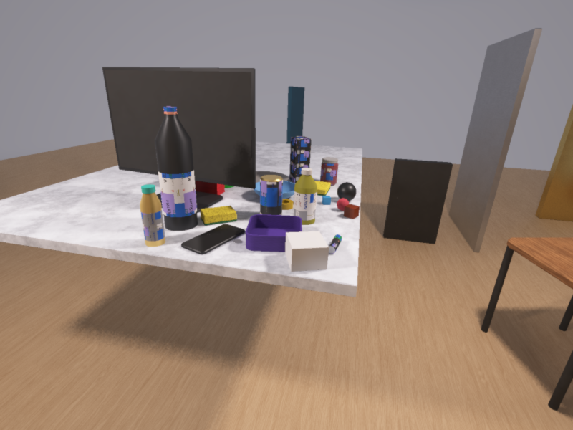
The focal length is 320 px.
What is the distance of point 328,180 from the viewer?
1285 millimetres

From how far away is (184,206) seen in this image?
2.727ft

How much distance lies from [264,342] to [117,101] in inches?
41.92

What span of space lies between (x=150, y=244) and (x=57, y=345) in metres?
0.946

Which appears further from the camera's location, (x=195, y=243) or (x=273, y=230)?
(x=273, y=230)

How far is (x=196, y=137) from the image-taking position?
0.969 metres

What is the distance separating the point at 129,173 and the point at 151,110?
488mm

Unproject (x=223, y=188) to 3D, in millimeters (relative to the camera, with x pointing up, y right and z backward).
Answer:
(95, -231, -1165)

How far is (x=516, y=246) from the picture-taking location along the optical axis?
1260 mm

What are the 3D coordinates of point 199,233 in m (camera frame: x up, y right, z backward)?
(-0.050, -0.228, -0.837)

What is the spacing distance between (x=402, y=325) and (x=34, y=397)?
4.778 feet

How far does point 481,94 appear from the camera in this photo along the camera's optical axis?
7.796ft

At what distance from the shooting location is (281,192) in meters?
0.922

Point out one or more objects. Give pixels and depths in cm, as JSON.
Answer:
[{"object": "phone", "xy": [213, 239], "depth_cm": 79.3}, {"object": "battery", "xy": [334, 244], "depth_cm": 76.0}, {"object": "monitor", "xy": [202, 113], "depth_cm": 93.4}, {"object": "jar", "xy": [329, 170], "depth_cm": 126.9}]

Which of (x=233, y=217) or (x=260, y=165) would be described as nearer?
(x=233, y=217)

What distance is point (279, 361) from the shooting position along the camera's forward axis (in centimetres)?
126.5

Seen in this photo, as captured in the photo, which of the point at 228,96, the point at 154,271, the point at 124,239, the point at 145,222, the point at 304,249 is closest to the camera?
the point at 304,249

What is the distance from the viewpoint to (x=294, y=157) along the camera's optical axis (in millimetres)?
1290
